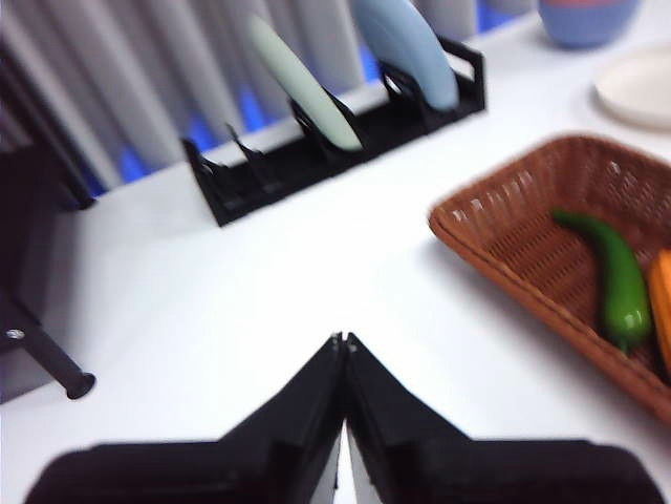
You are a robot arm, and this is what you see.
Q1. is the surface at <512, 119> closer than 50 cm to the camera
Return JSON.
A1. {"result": false}

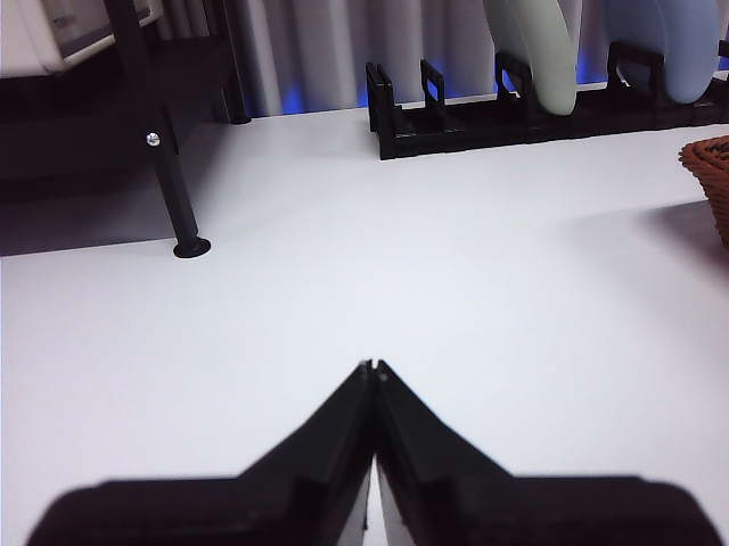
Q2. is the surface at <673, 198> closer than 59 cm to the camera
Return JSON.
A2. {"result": true}

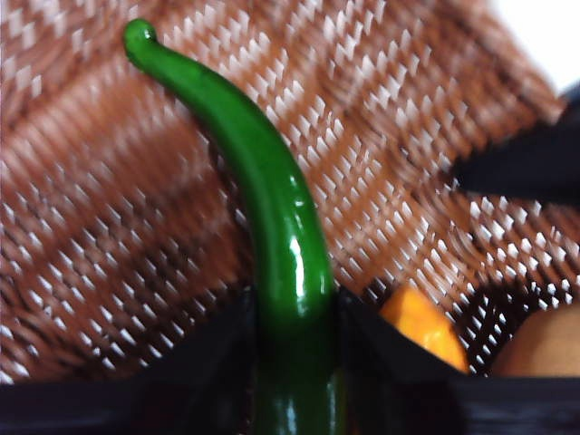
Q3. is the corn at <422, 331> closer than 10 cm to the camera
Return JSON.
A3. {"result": false}

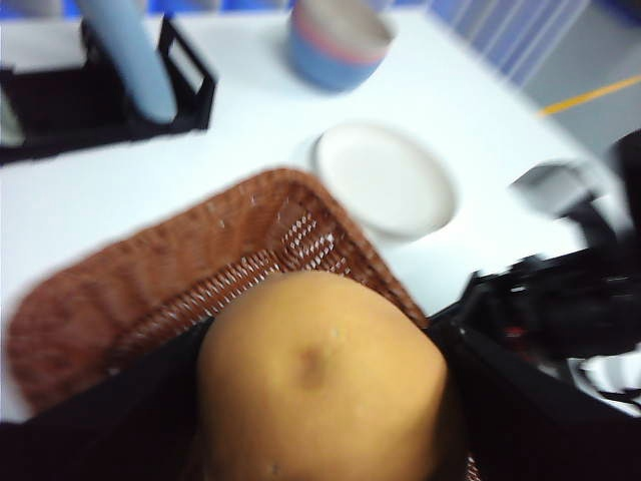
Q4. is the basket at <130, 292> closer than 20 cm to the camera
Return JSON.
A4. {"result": false}

